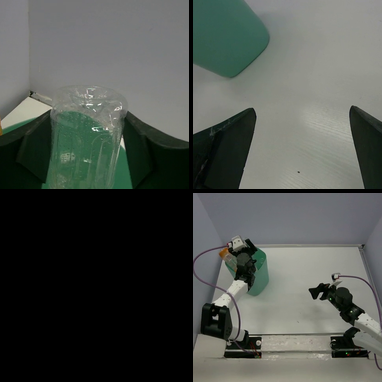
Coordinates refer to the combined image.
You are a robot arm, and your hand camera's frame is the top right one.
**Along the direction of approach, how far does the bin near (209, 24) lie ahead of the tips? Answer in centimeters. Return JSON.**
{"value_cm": 25.1}

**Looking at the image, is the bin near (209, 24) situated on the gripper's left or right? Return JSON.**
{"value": "left"}

